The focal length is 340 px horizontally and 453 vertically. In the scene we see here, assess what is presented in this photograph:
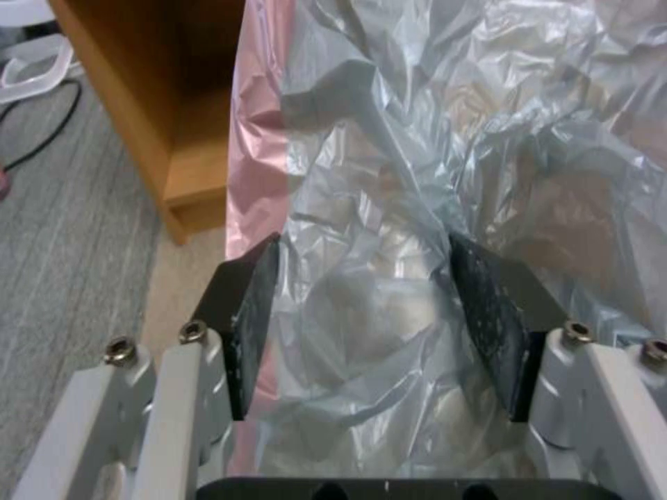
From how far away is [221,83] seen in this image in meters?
0.576

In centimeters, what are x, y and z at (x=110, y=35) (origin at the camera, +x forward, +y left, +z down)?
(37.2, 24.7, -17.8)

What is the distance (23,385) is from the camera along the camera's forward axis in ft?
1.350

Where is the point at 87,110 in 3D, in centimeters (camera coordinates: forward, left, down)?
(71.0, 52.1, -22.0)

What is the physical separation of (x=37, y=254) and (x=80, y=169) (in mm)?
151

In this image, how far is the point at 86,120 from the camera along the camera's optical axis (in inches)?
27.31

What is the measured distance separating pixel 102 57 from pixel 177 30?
0.262 meters

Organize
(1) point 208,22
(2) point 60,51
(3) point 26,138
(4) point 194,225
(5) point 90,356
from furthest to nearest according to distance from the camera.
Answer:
(2) point 60,51 → (3) point 26,138 → (1) point 208,22 → (4) point 194,225 → (5) point 90,356

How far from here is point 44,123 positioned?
27.54 inches

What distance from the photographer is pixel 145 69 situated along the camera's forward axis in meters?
0.443

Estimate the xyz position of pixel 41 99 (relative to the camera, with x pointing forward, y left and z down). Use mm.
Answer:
(745, 648, -249)

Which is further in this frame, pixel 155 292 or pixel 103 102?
pixel 155 292

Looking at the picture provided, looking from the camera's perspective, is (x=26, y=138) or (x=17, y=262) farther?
(x=26, y=138)

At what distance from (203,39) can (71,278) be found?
14.68 inches

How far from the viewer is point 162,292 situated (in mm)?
465

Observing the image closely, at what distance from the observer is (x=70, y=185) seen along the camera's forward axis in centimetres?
59.8

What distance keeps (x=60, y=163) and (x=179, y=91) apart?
0.928 feet

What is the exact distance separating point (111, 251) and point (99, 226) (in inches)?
2.17

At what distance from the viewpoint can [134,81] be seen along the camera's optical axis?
1.349ft

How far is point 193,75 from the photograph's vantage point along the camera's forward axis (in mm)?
598

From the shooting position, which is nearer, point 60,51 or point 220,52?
point 220,52

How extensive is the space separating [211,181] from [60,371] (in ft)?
0.846

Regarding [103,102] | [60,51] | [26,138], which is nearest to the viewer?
[103,102]
